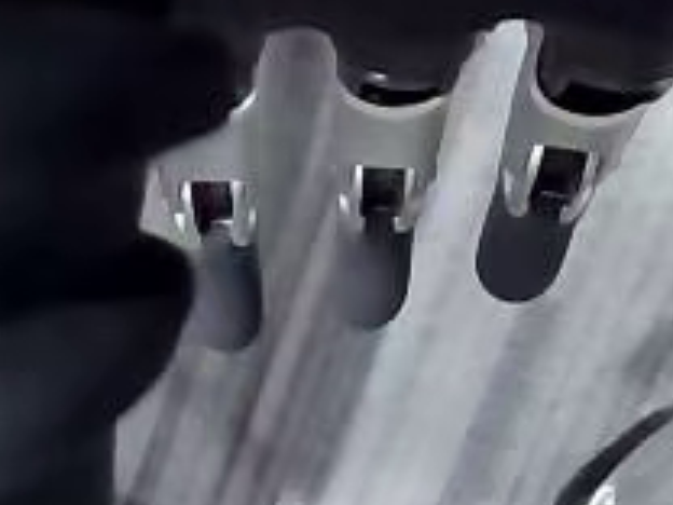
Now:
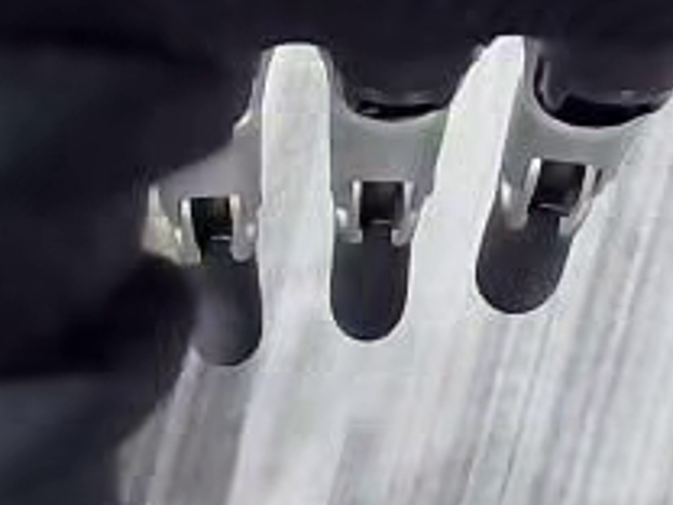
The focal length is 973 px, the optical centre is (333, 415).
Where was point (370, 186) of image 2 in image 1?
on the gripper
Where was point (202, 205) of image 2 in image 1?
on the gripper
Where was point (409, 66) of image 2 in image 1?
on the gripper
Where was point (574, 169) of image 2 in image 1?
on the gripper
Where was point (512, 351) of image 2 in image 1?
out of view
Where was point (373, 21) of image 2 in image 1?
on the gripper
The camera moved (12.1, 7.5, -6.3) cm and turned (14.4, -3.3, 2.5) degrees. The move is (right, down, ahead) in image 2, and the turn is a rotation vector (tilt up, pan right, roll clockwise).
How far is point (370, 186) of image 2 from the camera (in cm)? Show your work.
Same point in image 1: it moves with the camera, so can't triangulate
Depth by eye ≈ 15.3 cm
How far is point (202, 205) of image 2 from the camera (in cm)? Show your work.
Same point in image 1: it moves with the camera, so can't triangulate
Depth by eye ≈ 13.7 cm
